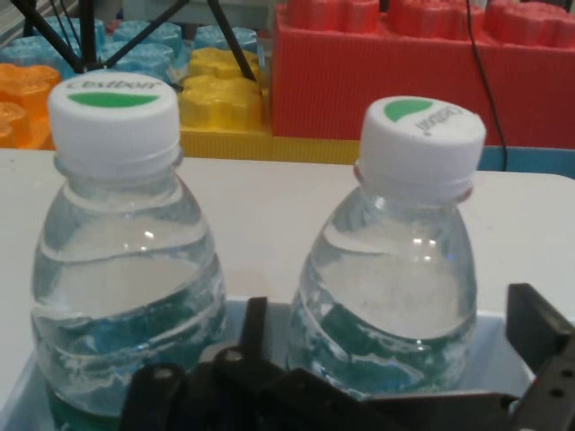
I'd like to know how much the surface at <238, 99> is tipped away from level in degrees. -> 8
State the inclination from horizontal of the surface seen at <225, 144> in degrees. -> 89
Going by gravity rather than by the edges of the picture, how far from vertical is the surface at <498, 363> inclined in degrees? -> 0
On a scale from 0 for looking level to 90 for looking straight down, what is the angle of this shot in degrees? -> 34
